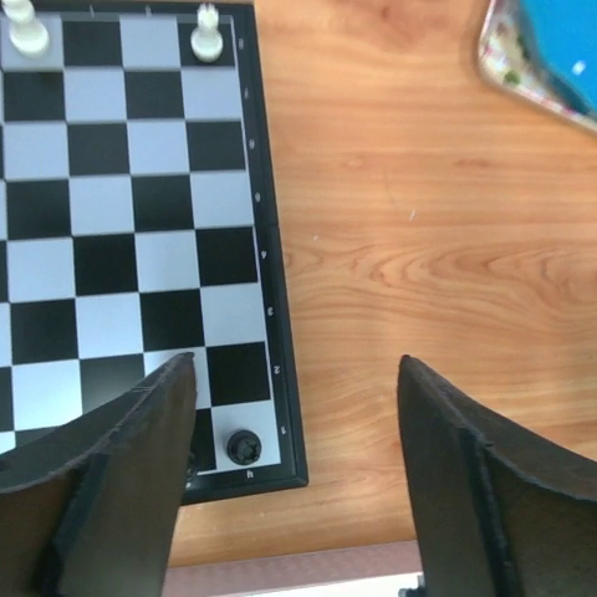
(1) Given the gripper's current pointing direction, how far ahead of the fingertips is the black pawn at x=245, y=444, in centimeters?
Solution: 3.6 cm.
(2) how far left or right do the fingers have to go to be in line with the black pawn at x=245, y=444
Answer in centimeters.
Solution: Left: 2.7 cm.
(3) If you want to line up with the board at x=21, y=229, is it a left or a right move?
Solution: Left.
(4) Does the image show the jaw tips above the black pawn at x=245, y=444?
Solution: Yes.
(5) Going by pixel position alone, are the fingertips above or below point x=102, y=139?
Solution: Below.
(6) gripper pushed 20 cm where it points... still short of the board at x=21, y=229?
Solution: No.
